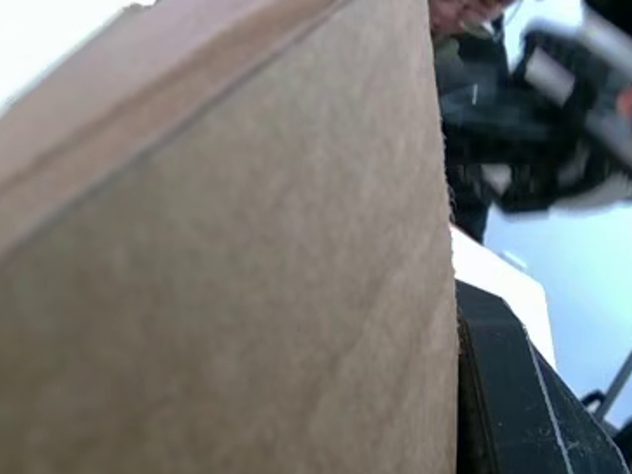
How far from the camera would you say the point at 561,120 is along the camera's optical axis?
21.6 cm

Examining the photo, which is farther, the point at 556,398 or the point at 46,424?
the point at 556,398

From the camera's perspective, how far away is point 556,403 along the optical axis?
65 millimetres

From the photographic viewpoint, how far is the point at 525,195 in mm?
243

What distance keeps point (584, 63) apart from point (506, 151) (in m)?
0.04

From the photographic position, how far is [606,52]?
0.683ft

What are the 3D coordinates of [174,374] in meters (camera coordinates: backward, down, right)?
(-0.052, 0.010, -0.011)

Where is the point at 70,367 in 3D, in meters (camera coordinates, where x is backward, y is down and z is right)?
(-0.047, 0.009, -0.016)

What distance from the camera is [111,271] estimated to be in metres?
0.05

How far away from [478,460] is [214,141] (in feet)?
0.12

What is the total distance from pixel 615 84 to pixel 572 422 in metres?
0.17

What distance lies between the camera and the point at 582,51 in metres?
0.21

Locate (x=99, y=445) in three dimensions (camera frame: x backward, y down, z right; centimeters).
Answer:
(-4.8, 1.4, -1.5)

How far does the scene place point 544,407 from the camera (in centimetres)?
6.4

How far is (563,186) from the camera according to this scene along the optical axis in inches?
9.27

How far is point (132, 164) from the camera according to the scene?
0.162ft
